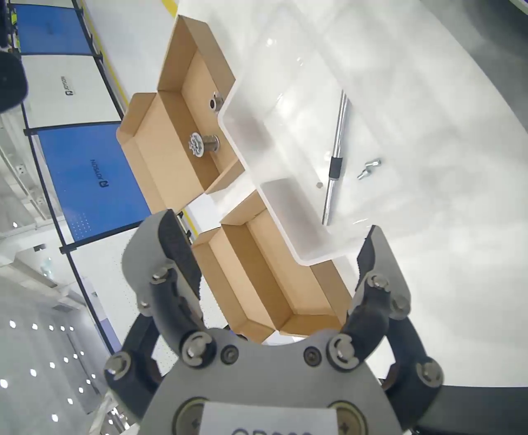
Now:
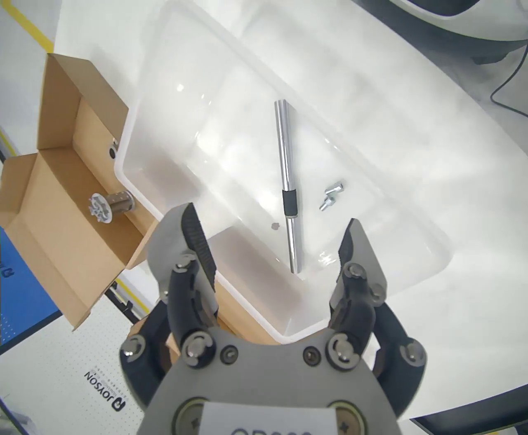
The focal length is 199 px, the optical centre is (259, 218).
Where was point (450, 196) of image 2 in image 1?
[468, 191]
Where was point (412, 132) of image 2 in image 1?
[449, 130]
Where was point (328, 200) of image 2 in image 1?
[365, 171]
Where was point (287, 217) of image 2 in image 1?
[330, 179]
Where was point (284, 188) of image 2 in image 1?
[334, 155]
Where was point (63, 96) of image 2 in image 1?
[182, 50]
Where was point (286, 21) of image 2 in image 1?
[368, 18]
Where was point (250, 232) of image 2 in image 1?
[298, 185]
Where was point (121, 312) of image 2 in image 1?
hidden
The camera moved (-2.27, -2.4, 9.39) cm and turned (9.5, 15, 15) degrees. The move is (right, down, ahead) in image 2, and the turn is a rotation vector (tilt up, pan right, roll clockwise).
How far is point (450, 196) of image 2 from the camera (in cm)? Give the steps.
Match in image 1: (468, 191)
Lens distortion: too large to triangulate
Depth by eye ≈ 19.5 cm
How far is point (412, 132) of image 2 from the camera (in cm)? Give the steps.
Match in image 1: (449, 130)
Lens distortion: too large to triangulate
Depth by eye ≈ 19.0 cm
